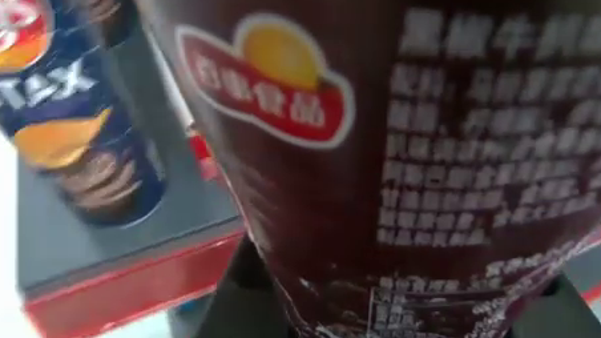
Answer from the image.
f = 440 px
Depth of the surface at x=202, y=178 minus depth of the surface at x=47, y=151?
by 8.3 cm
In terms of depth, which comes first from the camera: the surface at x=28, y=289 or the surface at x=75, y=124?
the surface at x=75, y=124
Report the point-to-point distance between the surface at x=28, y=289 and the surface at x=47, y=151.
The distance is about 9.6 cm.
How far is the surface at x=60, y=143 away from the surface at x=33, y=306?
About 10.9 cm.
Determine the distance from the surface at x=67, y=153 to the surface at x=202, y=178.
They're about 9.6 cm apart.
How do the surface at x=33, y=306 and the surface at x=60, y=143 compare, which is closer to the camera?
The surface at x=60, y=143 is nearer the lens.
